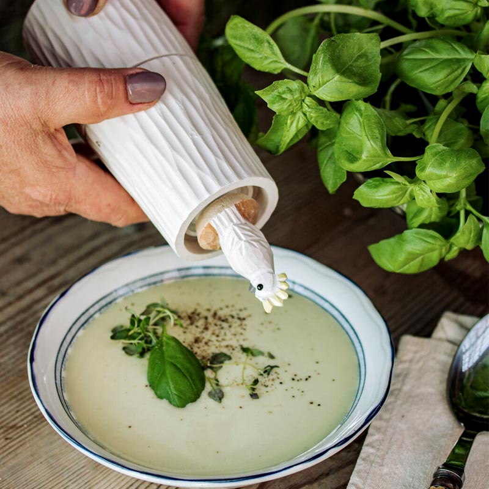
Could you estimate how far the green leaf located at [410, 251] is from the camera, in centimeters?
approximately 55.6 centimeters

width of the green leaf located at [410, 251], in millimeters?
approximately 25 millimeters

